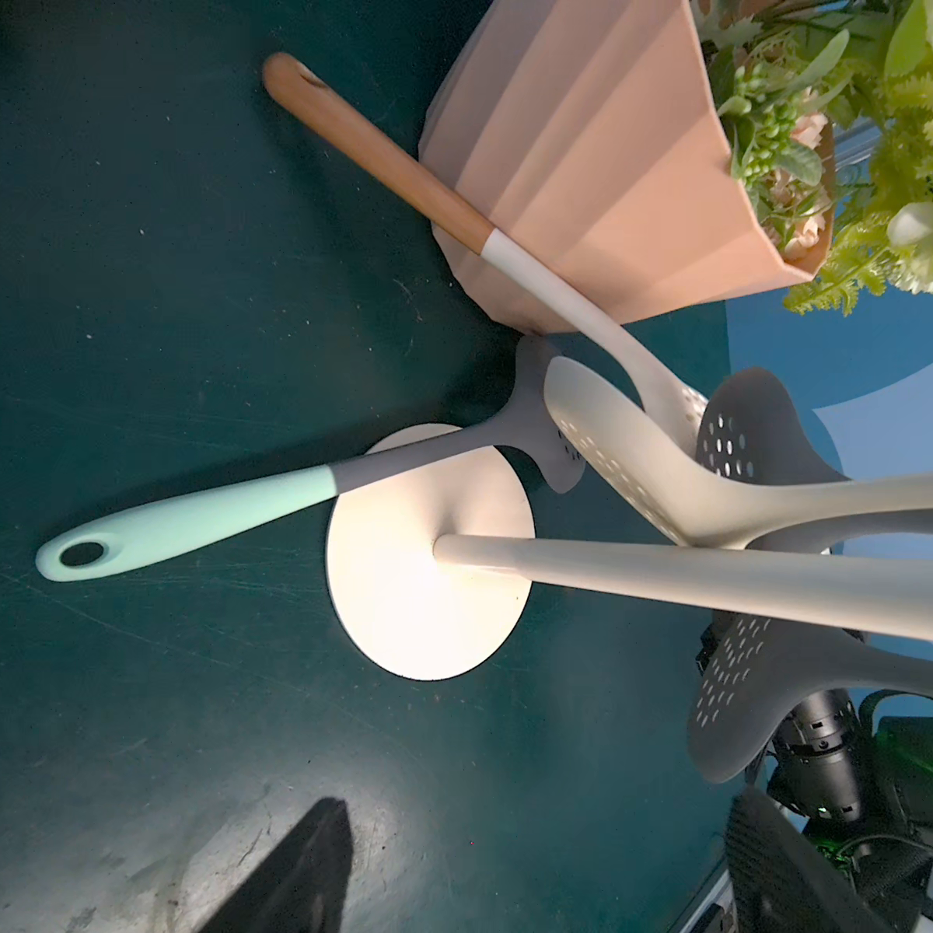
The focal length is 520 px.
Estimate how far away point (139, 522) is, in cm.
20.4
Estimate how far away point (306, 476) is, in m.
0.248
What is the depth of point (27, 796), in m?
0.184
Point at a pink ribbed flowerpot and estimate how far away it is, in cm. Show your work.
Location: (572, 124)
Opposite edges: (551, 268), (705, 73)
Size in the image = √((705 - 551)² + (268 - 73)²) = 248 px
Real size ≈ 10.4 cm
Distance = focal length × real size / size in the image = 520 × 10.4 / 248 = 21.8 cm
